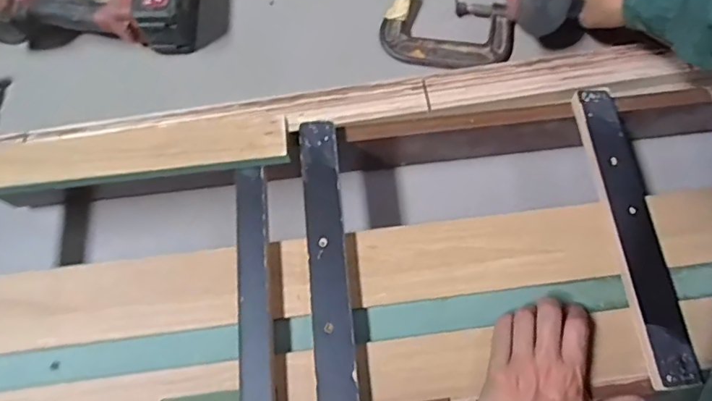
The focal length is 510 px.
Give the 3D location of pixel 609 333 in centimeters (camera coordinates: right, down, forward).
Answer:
(22.8, 11.9, 44.3)

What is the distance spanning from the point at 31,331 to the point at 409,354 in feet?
1.120

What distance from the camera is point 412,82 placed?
2.030 feet

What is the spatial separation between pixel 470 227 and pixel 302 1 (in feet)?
1.715

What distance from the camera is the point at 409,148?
0.558m

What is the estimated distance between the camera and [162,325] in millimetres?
487

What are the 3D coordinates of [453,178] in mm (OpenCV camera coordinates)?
(115, -26, 594)

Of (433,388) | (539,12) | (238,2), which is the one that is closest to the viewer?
(433,388)

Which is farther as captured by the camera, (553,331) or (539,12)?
(539,12)

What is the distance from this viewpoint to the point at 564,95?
60.1 centimetres

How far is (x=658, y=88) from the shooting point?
0.606m

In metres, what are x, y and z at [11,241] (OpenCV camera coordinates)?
(-0.373, 0.045, 0.600)

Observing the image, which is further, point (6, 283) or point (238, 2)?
point (238, 2)

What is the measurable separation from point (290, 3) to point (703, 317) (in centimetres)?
71.5

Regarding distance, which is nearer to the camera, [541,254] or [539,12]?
[541,254]

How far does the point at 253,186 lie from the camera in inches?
20.12

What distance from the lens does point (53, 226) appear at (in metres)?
0.618

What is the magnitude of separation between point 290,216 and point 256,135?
106 millimetres

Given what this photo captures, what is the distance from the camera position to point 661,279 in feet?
1.469

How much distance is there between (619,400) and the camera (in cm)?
42.6

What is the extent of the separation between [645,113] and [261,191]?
412 millimetres

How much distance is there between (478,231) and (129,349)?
0.335 m

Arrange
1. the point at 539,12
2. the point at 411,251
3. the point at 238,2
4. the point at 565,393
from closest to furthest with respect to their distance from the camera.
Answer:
1. the point at 565,393
2. the point at 411,251
3. the point at 539,12
4. the point at 238,2
